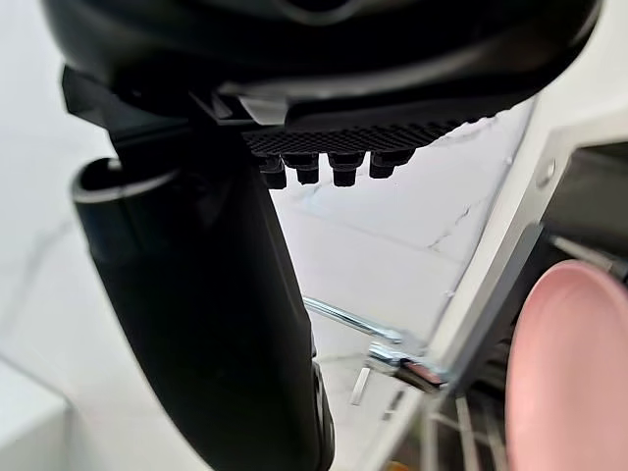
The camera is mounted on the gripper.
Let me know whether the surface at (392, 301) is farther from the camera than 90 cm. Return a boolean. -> false
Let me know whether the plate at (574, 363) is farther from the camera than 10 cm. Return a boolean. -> true
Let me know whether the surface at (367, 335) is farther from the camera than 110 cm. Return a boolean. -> false
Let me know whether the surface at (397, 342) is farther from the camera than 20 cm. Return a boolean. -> true
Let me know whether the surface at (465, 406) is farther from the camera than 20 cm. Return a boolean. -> true
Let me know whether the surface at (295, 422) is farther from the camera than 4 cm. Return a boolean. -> true
